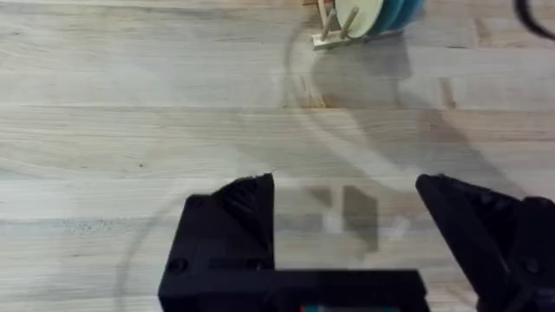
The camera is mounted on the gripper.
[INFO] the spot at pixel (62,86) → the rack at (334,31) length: 358 millimetres
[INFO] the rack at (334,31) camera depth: 424 millimetres
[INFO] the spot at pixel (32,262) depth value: 366 millimetres
